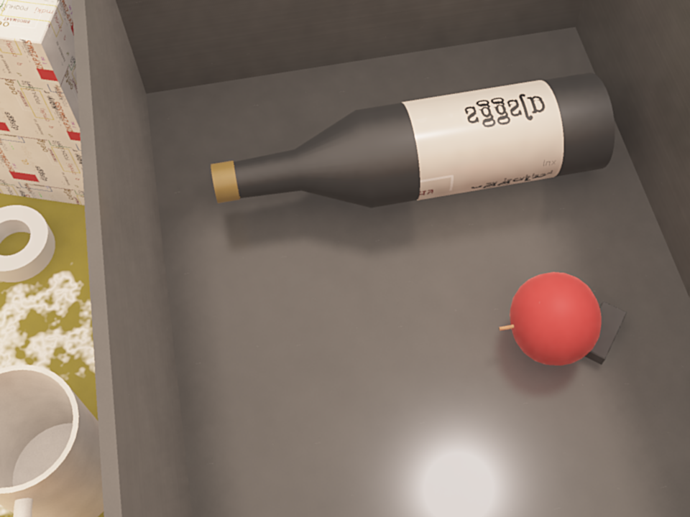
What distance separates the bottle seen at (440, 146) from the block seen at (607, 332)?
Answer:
Around 0.181 m.
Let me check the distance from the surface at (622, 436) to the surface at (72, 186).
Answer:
Around 0.449 m.
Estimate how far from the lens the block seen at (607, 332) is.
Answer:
Around 0.631 m.
